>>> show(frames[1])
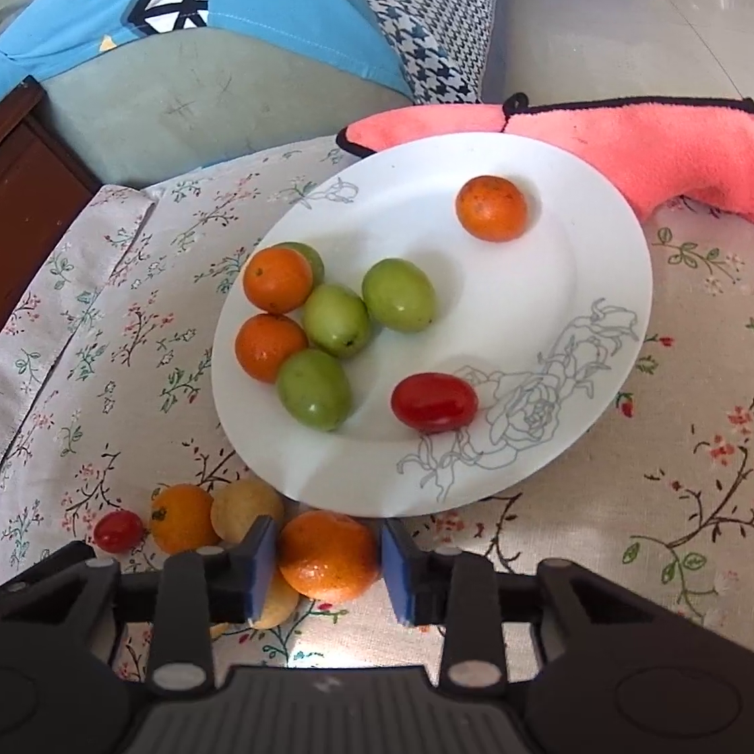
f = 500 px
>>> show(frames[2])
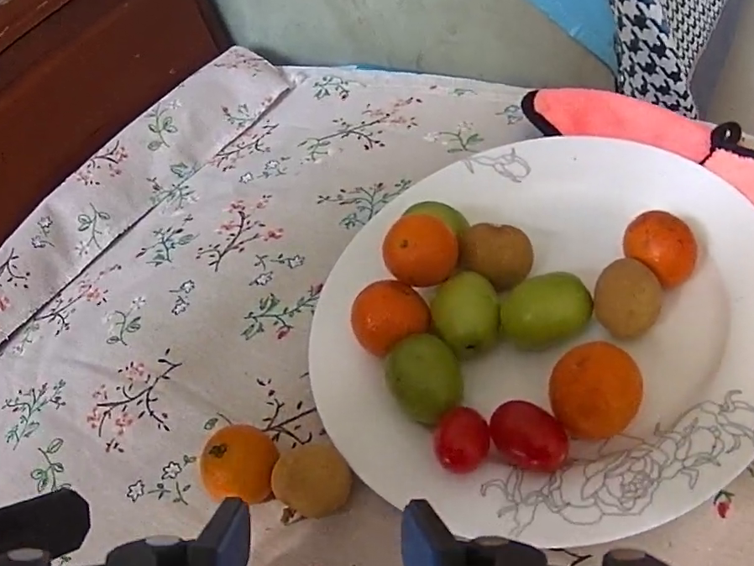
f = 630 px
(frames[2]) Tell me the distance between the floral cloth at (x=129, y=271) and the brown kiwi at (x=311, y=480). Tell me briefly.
Around 21.6 cm.
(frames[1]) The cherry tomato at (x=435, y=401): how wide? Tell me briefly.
Probably around 2.1 cm.
